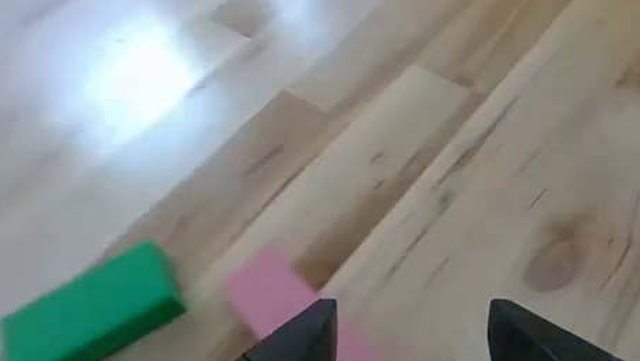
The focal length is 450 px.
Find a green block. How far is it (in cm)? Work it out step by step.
Position in the image: (91, 316)
Endpoints: (67, 283), (108, 356)
Span in the image = √((108 - 67)² + (356 - 283)²) = 84 px
Physical span ≈ 3.2 cm
Distance from the camera = focal length · physical span / span in the image = 450 · 3.2 / 84 = 17.1 cm
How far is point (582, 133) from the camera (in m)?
0.197
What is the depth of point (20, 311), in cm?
16.5
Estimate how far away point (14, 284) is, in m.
0.187
